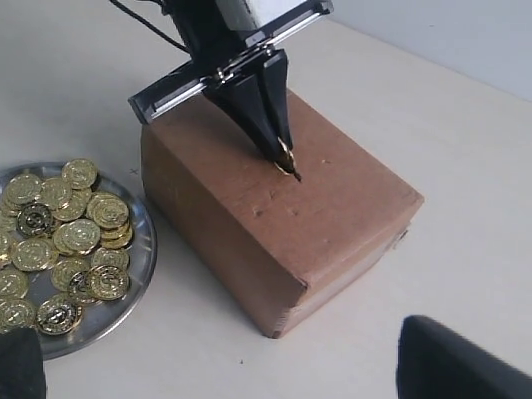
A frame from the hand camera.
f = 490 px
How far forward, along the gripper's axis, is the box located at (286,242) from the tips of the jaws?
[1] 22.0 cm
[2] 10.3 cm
[1] 22.0 cm
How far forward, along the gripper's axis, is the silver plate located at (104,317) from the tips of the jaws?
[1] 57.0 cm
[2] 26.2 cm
[2] 26.2 cm
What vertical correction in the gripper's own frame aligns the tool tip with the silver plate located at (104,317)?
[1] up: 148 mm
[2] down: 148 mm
[2] down: 148 mm
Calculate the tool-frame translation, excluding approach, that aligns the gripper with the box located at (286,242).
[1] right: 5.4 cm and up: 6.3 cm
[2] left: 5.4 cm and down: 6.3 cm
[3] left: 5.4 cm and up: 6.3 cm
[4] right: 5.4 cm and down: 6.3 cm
[4] right: 5.4 cm and down: 6.3 cm
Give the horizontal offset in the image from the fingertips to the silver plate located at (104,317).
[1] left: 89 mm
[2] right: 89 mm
[1] left: 89 mm
